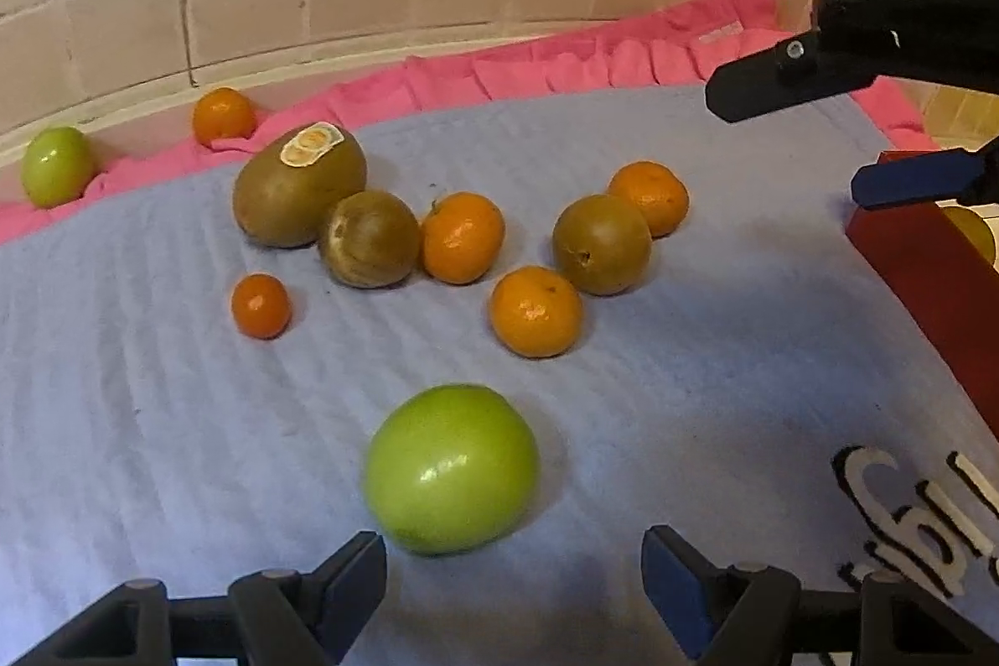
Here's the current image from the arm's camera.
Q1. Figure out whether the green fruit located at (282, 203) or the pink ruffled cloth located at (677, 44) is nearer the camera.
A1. the green fruit

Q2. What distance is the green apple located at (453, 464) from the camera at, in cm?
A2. approximately 17.3 cm

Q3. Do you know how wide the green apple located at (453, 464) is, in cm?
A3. approximately 5.3 cm

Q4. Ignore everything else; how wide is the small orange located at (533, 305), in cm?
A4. approximately 3.7 cm

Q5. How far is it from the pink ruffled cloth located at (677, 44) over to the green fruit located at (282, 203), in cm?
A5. approximately 37.4 cm

